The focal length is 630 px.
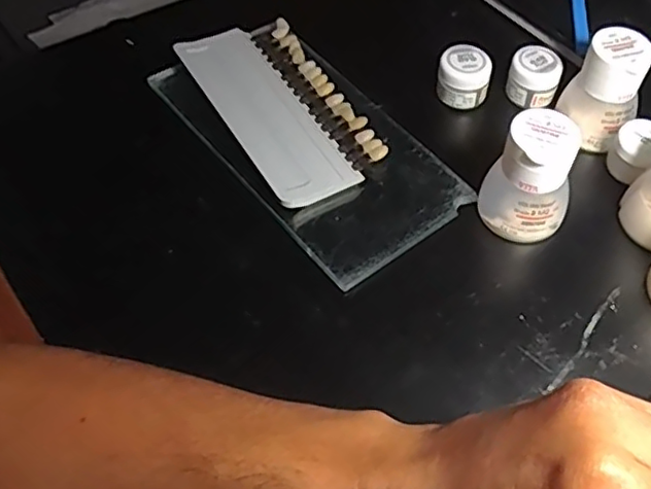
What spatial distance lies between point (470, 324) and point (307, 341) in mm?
85

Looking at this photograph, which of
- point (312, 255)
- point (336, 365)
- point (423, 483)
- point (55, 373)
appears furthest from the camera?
point (312, 255)

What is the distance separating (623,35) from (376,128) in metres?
0.156

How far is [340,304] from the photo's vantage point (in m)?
0.336

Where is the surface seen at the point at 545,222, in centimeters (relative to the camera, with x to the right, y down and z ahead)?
(12.4, -1.2, 34.1)

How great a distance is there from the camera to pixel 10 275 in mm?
373

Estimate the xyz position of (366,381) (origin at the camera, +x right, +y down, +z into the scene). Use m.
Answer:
(0.021, 0.068, 0.311)

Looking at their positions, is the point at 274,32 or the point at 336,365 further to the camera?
the point at 274,32

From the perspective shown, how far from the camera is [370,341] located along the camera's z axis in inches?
12.72

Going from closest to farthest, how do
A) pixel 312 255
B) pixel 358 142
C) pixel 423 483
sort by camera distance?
pixel 423 483, pixel 312 255, pixel 358 142

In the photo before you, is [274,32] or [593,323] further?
[274,32]

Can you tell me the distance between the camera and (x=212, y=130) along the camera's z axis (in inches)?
16.03

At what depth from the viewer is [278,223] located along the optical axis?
36.5 cm

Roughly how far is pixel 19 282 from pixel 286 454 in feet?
0.705

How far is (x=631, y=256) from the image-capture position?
13.57 inches

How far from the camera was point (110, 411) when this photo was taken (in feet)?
0.793

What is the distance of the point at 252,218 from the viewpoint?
368 millimetres

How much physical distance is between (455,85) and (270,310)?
187 mm

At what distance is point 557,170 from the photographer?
0.323m

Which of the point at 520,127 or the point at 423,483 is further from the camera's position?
the point at 520,127

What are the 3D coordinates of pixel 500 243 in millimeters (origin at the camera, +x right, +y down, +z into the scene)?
(102, 0, 358)

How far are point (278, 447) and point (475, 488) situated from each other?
71mm
